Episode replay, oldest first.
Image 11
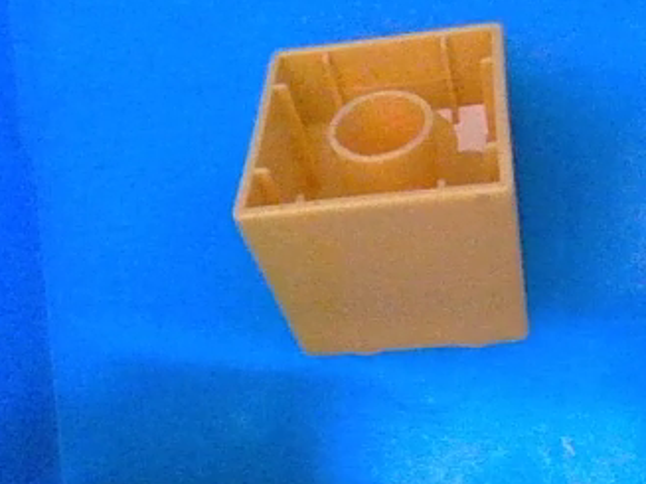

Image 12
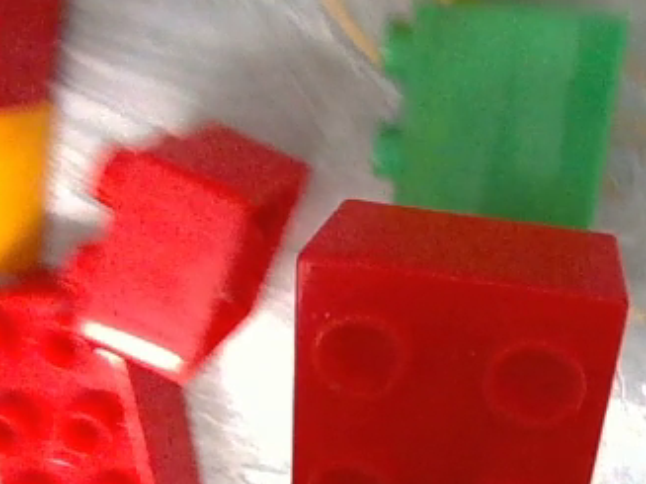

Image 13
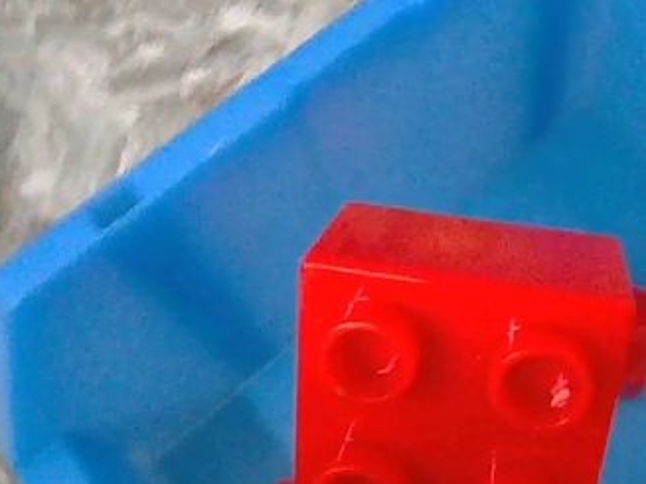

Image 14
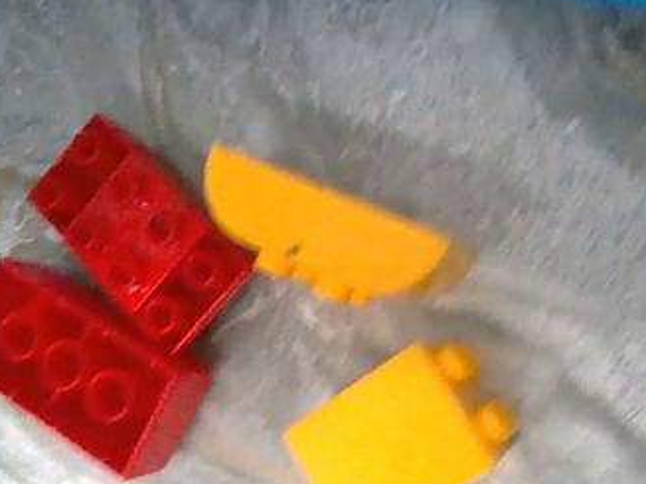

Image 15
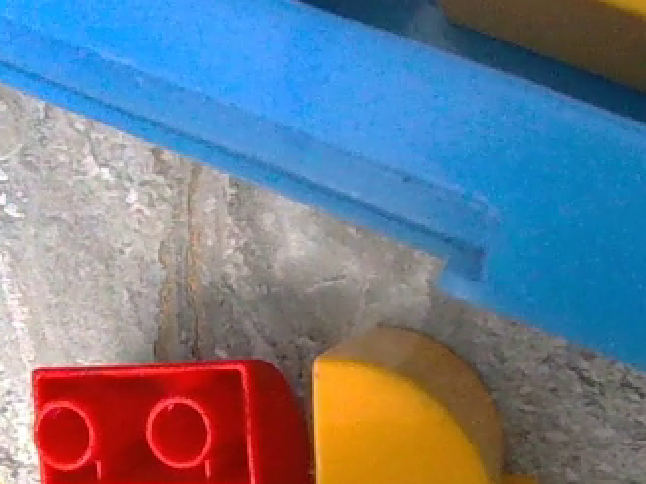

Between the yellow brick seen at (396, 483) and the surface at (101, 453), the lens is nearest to the yellow brick seen at (396, 483).
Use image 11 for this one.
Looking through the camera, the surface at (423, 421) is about 11.4 centimeters away.
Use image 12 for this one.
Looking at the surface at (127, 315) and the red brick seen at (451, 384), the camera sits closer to the red brick seen at (451, 384).
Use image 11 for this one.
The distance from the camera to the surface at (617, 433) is 10.7 centimeters.
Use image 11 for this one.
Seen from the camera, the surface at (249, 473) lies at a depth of 12.2 centimeters.
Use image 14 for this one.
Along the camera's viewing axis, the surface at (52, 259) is 24.2 centimeters out.
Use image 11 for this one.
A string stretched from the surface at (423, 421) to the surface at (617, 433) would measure 2.9 centimeters.
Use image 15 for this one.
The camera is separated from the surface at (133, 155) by 12.4 centimeters.
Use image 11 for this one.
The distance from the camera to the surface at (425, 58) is 9.5 centimeters.
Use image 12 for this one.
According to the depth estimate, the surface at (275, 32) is 13.3 centimeters from the camera.
